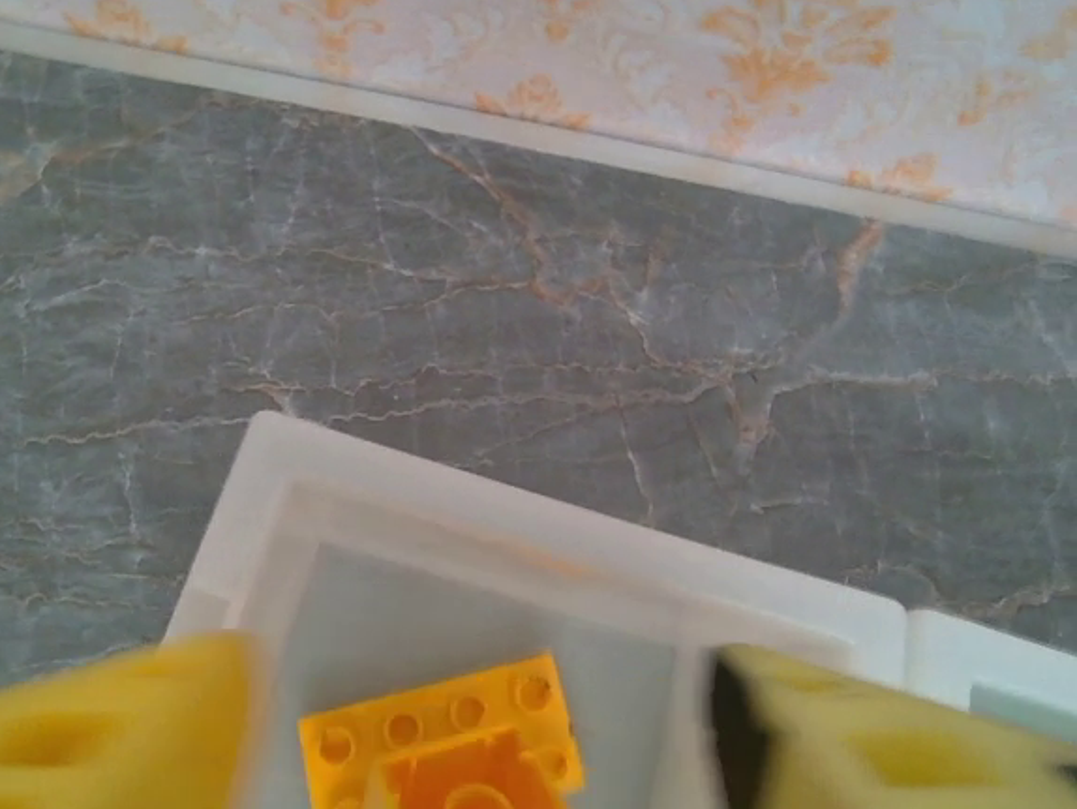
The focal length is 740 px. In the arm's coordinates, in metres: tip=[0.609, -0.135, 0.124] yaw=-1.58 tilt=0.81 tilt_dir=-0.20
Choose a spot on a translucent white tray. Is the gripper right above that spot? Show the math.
Translucent white tray: pixel (353, 580)
Spot straight below the gripper: (409, 679)
Offset right in the picture ≈ -0.015 m
Offset up in the picture ≈ 0.025 m
Picture right, in the arm's axes = (cos(yaw), sin(yaw)) = (cos(-1.58), sin(-1.58)) = (-0.009, -1.000)
Picture up, in the arm's axes = (-sin(yaw), cos(yaw)) = (1.000, -0.009)
Move = offset right · picture right + offset up · picture up = -0.015 · (-0.009, -1.000) + 0.025 · (1.000, -0.009) = (0.025, 0.015) m
New position = tip + move = (0.609, -0.135) + (0.025, 0.015) = (0.634, -0.120) m
Distance to move = √(0.025² + 0.015²) = 0.029 m
Lined up (within 0.02 m)? 0.029 ≥ 0.02, so no
